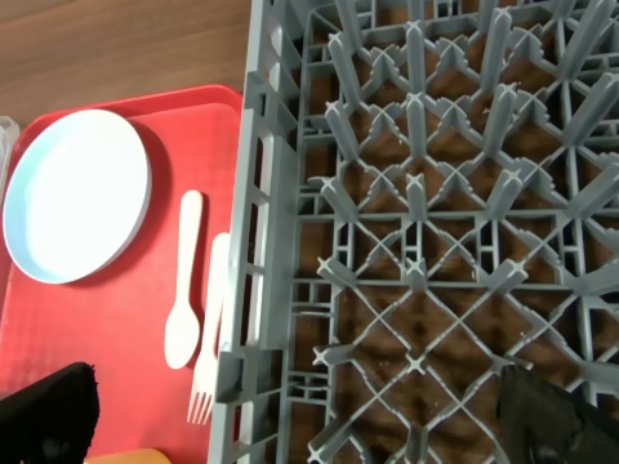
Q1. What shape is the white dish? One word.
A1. Round

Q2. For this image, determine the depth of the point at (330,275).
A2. Along the camera's viewing axis, the point at (330,275) is 10.9in out.

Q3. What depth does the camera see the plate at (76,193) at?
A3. From where the picture was taken, the plate at (76,193) is about 17.1in away.

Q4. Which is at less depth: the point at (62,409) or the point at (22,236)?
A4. For the point at (62,409) versus the point at (22,236), closer to the camera is the point at (62,409).

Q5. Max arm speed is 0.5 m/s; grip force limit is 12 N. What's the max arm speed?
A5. The maximum arm speed is 0.5 m/s.

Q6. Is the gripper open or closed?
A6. It's open

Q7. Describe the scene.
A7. A grey plastic dish rack with rows of upright prongs stands on a brown wooden surface. Beside it is a red tray holding a round white dish, a pale spoon and a pale fork. Dark gripper fingers show at the lower left and right edges.

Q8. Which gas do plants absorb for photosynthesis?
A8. Carbon dioxide

